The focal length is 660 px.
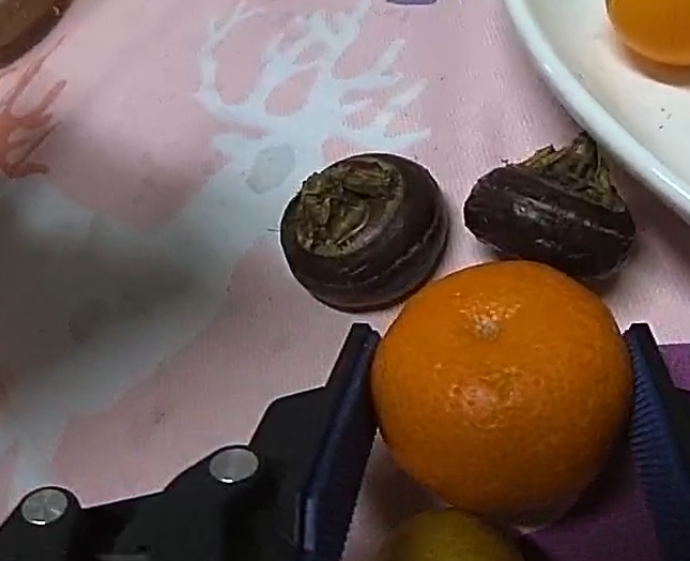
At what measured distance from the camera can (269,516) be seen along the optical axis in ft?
0.271

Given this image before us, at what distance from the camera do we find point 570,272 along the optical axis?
0.120m

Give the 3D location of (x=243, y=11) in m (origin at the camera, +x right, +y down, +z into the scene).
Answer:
(-0.041, -0.096, 0.227)

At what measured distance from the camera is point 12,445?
15.9 cm

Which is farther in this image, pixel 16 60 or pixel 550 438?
pixel 16 60

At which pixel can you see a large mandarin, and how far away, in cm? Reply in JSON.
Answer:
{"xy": [502, 389], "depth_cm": 9.9}

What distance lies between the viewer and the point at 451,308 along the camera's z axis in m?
0.108

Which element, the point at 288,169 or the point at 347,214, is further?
the point at 288,169

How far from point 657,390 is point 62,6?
293 millimetres

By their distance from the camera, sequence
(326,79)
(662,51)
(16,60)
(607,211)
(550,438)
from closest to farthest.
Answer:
(550,438), (607,211), (662,51), (326,79), (16,60)

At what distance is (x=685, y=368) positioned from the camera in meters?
0.121

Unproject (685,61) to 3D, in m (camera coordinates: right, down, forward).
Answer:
(0.082, -0.053, 0.138)

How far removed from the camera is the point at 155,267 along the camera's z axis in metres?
0.176

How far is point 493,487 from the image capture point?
0.101m

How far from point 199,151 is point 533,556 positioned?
0.144m

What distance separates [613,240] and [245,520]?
0.082 metres

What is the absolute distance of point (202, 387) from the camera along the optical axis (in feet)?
0.505

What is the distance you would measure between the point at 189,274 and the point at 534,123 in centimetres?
9.8
